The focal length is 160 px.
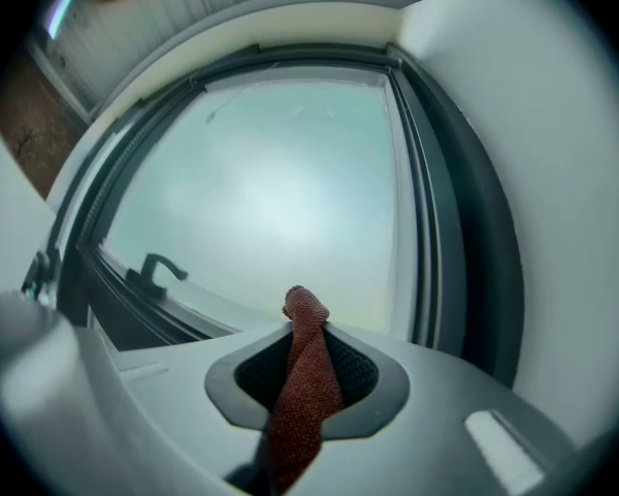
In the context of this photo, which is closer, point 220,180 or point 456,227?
point 456,227

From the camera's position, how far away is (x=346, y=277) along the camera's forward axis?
0.672 feet

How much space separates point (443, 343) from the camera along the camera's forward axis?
92 mm

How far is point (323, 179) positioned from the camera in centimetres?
25.5

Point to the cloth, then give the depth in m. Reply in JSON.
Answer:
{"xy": [304, 381], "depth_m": 0.070}

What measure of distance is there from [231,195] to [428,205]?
299mm

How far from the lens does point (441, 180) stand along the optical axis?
138 millimetres

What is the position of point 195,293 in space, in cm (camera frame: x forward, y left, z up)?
(21.1, 17.9, -7.2)

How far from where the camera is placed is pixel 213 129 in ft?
1.124

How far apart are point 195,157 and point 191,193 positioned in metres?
0.125

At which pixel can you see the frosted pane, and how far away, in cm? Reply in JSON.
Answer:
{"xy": [283, 185], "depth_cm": 25.7}

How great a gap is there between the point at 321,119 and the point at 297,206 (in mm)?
254

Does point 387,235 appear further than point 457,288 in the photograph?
Yes

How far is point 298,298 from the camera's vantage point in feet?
0.352

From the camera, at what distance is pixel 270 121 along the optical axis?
0.323m

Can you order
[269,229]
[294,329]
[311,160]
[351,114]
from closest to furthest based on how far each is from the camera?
1. [294,329]
2. [269,229]
3. [311,160]
4. [351,114]

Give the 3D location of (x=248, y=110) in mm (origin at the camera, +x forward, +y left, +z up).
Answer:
(356, 183, 405)

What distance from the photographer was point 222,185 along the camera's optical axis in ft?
0.884

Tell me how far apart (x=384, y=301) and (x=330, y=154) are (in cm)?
27.0
